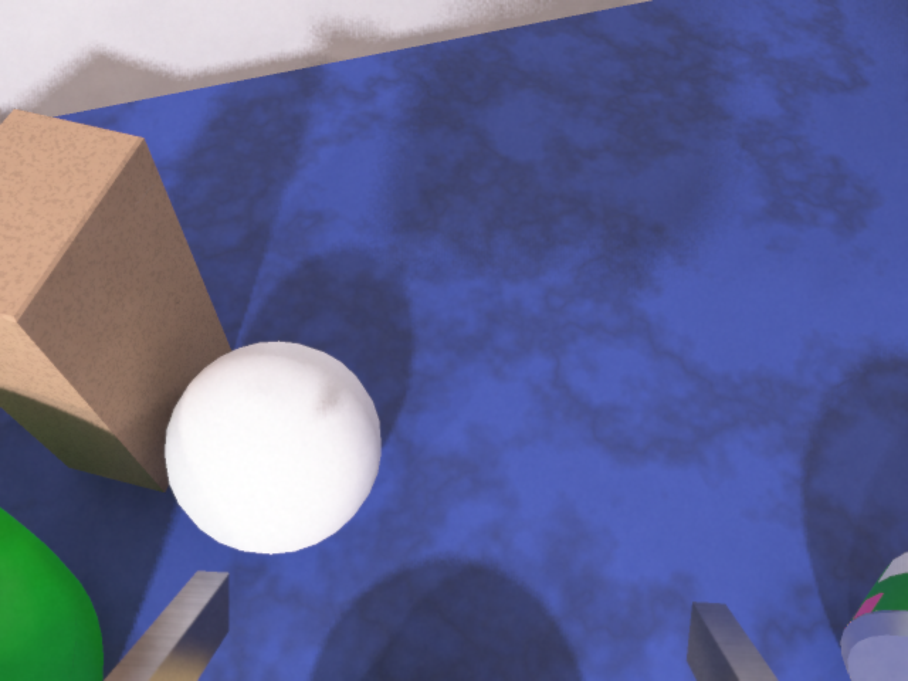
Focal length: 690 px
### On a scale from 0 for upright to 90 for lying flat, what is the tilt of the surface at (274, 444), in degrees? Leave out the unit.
67

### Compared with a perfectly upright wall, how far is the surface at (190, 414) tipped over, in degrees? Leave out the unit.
52

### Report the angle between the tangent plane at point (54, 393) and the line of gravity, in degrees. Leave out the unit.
0

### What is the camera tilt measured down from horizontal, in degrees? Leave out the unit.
58

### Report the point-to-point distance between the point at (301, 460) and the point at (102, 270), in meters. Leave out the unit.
0.072

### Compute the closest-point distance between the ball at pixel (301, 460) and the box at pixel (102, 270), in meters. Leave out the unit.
0.008

